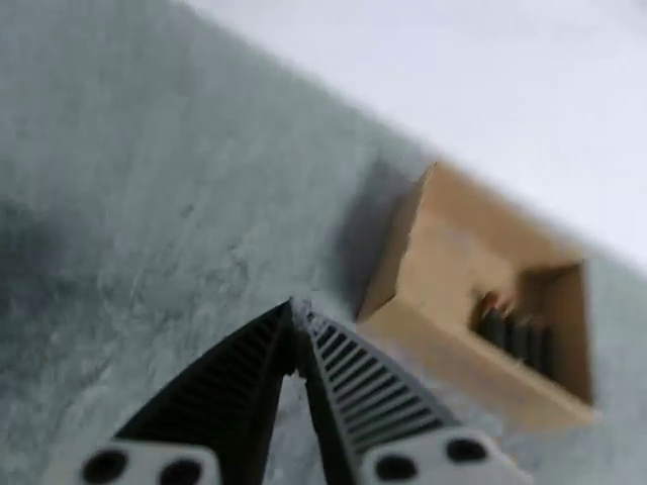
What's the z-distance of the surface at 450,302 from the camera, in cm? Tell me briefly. Relative to the camera, the surface at 450,302 sits at a depth of 33.5 centimeters.
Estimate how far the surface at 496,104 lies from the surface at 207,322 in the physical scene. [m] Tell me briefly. distance from the surface at 207,322 to the surface at 496,104 is roughly 0.325 meters
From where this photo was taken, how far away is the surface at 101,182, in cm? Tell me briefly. Looking through the camera, the surface at 101,182 is about 26.9 centimeters away.
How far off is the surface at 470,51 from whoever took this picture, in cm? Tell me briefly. The surface at 470,51 sits 38.2 centimeters from the camera.
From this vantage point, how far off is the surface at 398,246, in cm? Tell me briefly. The camera sees the surface at 398,246 at a depth of 30.3 centimeters.
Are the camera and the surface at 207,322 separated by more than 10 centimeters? yep
